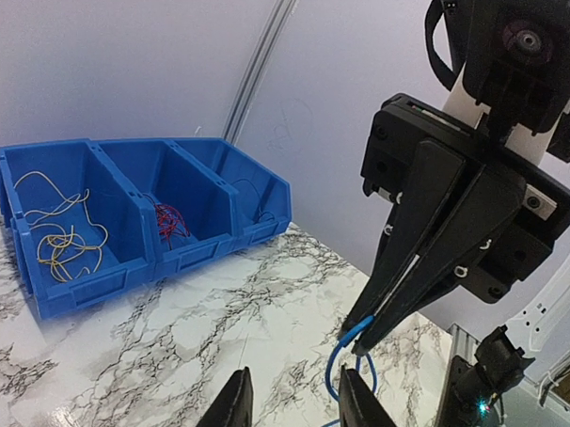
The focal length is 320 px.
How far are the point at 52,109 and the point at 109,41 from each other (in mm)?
148

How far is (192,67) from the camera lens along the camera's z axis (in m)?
0.608

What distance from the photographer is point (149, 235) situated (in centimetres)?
34.9

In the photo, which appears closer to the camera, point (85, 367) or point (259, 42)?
point (85, 367)

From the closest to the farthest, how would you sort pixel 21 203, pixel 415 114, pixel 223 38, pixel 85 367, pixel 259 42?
pixel 415 114
pixel 85 367
pixel 21 203
pixel 223 38
pixel 259 42

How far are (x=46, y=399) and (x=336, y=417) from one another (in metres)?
0.322

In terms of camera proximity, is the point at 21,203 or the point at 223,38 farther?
the point at 223,38

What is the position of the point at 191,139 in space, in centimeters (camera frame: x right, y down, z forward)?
(-18.5, -14.5, 59.7)

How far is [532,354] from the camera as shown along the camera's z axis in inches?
12.49

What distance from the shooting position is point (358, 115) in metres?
0.652

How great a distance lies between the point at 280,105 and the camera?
0.749 metres

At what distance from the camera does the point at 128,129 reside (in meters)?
0.570

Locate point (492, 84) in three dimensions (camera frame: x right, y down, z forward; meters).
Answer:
(0.066, -0.042, 0.080)

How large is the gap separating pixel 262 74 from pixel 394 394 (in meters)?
0.748

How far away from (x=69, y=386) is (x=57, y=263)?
0.170 m

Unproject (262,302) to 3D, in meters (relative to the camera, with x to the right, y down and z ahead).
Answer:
(-0.033, 0.133, 0.461)

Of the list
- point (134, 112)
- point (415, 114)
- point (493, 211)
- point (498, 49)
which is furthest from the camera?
point (134, 112)

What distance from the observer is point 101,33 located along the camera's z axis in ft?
1.328

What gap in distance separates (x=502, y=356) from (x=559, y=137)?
34.8 centimetres

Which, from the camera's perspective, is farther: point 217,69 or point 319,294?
point 217,69

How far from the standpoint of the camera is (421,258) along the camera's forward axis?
96mm

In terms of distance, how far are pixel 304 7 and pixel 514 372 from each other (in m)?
0.851

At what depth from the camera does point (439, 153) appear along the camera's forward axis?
0.109m
